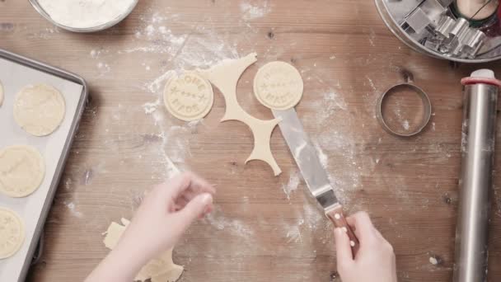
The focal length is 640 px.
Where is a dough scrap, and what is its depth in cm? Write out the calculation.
Pixel: (236, 113)
Endpoints: (222, 61), (276, 175)
Size in the image = sqrt((276 - 222)^2 + (175 - 61)^2) = 126 px
Physical size ≈ 17.6 cm
Distance from the camera = focal length * physical size / size in the image = 640 * 17.6 / 126 = 89.4 cm
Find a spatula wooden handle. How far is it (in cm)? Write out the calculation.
Pixel: (344, 227)
Endpoints: (333, 209), (358, 251)
Size in the image = sqrt((358 - 333)^2 + (251 - 209)^2) = 49 px
Physical size ≈ 6.4 cm
Distance from the camera = focal length * physical size / size in the image = 640 * 6.4 / 49 = 83.6 cm
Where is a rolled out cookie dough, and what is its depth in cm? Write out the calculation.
Pixel: (39, 109)
Endpoints: (14, 105), (64, 112)
Size in the image = sqrt((64 - 14)^2 + (112 - 105)^2) = 50 px
Physical size ≈ 6.9 cm
Distance from the camera = focal length * physical size / size in the image = 640 * 6.9 / 50 = 88.3 cm
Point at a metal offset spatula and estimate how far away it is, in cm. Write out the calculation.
Pixel: (313, 171)
Endpoints: (282, 111), (356, 251)
Size in the image = sqrt((356 - 282)^2 + (251 - 111)^2) = 158 px
Physical size ≈ 21.9 cm
Distance from the camera = focal length * physical size / size in the image = 640 * 21.9 / 158 = 88.7 cm
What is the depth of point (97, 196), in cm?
89.2
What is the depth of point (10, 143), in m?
0.884
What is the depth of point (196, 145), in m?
0.902
